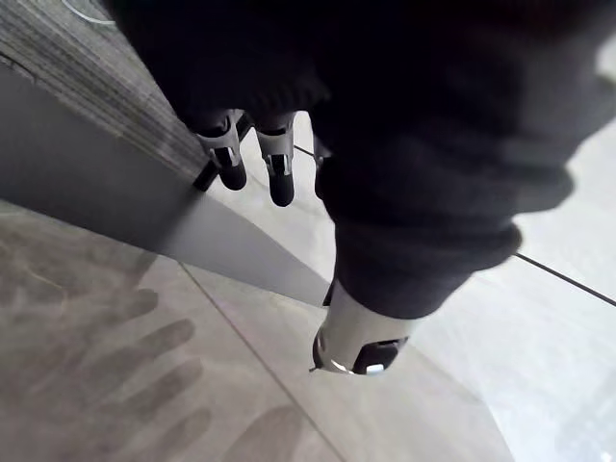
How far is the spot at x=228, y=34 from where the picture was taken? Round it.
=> 6 cm
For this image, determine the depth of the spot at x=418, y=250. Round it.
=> 6 cm
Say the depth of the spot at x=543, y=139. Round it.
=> 5 cm
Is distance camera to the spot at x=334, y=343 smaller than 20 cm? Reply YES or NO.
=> YES
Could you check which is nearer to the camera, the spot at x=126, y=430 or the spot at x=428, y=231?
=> the spot at x=428, y=231
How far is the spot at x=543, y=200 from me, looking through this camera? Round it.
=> 6 cm
